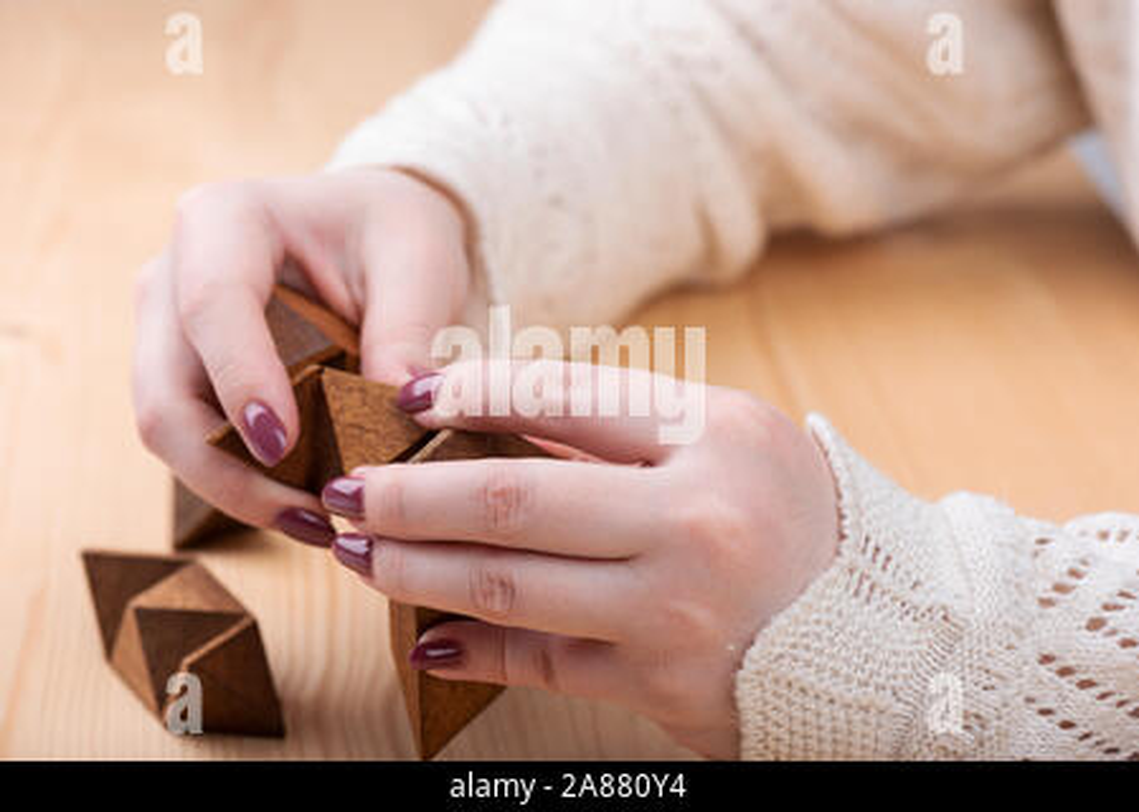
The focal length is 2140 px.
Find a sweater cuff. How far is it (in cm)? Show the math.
Position in the image: (858, 630)
Edge pixels: (815, 757), (906, 493)
Size in pixels = √((906 − 815)² + (757 − 493)²) = 279 px
Real size ≈ 8.0 cm
Depth = focal length × real size ÷ size in pixels = 2140 × 8.0 ÷ 279 = 61.4 cm
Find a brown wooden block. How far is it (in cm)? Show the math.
Position in the image: (414, 620)
Edge pixels: (422, 757), (470, 432)
Size in pixels = √((470 − 422)² + (757 − 432)²) = 329 px
Real size ≈ 9.6 cm
Depth = focal length × real size ÷ size in pixels = 2140 × 9.6 ÷ 329 = 62.4 cm
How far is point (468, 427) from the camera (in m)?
0.595
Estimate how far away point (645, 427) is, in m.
0.587
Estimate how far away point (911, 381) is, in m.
0.826
